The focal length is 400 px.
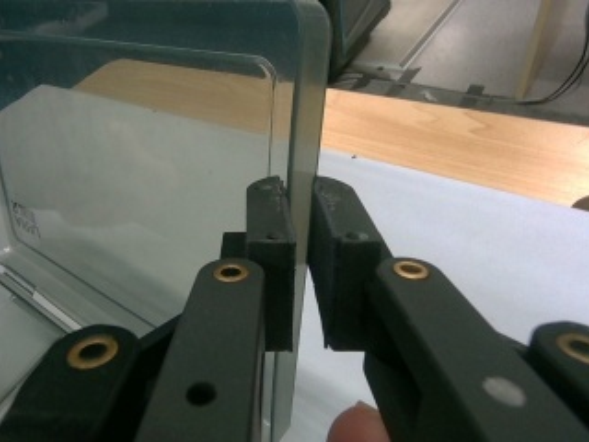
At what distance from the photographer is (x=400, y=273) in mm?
71

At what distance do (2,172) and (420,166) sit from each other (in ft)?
0.86

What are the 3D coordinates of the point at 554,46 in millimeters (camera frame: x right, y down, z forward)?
(907, -608, 1450)

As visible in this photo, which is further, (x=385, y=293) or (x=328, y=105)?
(x=328, y=105)

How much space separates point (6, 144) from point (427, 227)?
22.8 cm

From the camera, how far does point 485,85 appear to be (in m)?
1.46

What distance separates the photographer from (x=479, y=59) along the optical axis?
1.57m

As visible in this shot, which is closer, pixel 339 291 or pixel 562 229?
pixel 339 291

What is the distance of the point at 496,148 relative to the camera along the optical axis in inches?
11.43

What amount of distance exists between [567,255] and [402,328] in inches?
7.26

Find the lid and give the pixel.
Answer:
(137,157)

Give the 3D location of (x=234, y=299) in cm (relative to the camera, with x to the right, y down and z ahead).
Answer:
(-0.9, 1.2, 6.2)

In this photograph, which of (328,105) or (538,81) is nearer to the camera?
(328,105)

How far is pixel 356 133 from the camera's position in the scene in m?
0.33

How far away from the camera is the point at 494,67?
152.6cm

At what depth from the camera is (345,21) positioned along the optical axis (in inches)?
58.75

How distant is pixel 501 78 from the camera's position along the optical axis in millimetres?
1472

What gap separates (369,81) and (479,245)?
1.52 metres
